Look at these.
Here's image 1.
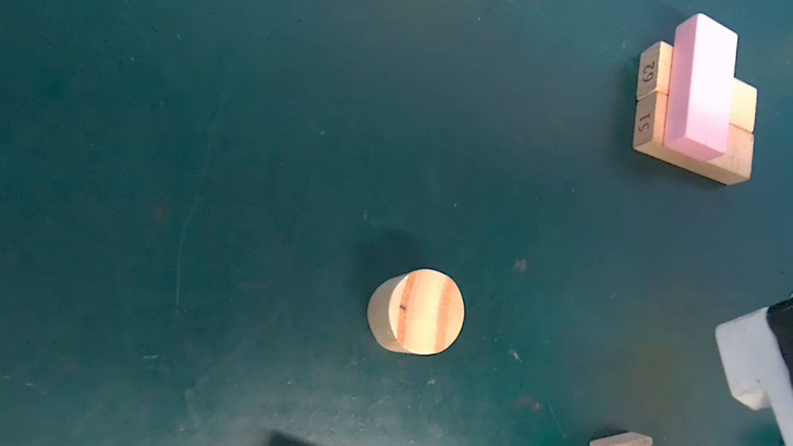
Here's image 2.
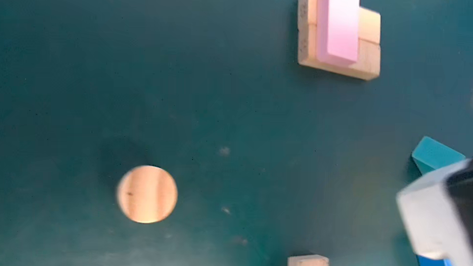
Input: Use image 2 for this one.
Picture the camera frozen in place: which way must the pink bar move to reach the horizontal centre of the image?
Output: left
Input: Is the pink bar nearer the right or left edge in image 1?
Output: right
